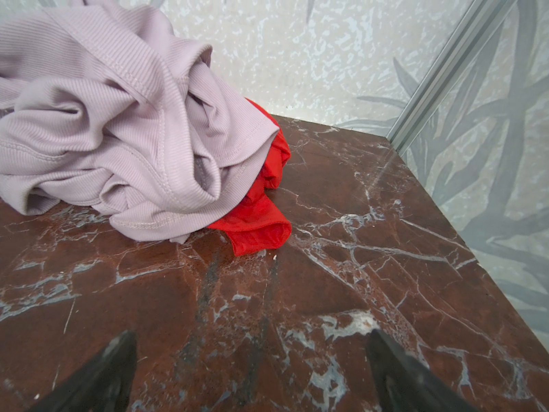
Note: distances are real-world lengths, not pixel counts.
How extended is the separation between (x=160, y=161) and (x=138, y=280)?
88mm

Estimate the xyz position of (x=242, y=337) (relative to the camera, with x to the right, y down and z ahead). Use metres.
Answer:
(-0.023, 0.087, 0.162)

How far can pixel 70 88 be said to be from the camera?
118 mm

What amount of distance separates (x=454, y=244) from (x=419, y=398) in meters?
0.29

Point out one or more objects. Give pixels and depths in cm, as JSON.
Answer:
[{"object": "lilac cloth", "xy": [107, 124], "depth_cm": 13.4}]

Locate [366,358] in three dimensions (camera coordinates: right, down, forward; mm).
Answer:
(67, 106, 180)

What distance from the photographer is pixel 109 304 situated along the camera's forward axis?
0.488ft

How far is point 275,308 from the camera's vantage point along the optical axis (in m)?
0.18

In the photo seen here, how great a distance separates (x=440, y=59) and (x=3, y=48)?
542 millimetres

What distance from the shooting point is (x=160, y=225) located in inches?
6.50

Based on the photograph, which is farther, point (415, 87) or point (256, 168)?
point (415, 87)

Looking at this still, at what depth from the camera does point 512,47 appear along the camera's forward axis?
13.67 inches

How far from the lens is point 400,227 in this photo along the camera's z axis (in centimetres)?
29.8

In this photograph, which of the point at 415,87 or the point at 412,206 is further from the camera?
the point at 415,87

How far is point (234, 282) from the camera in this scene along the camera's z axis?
0.612 ft

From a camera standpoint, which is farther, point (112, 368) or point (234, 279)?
point (234, 279)

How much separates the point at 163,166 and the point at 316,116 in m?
0.39

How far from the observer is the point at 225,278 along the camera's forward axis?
186 mm
